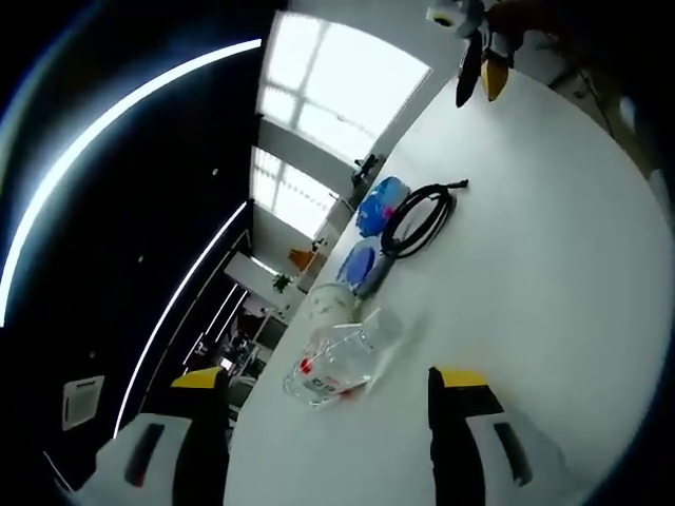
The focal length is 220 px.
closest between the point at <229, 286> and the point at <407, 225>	The point at <407, 225>
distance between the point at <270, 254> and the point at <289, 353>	194.4in
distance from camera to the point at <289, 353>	25.3in
